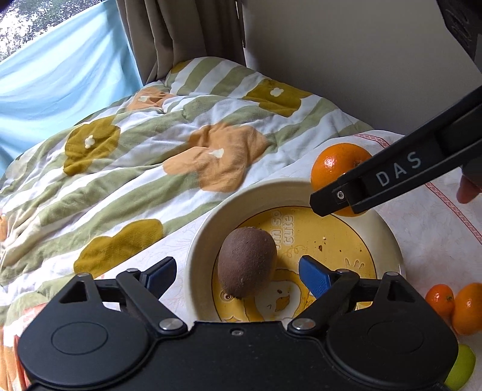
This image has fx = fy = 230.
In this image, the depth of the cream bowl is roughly 198 mm.
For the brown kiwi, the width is 50 mm.
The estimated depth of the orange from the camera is 143 mm.
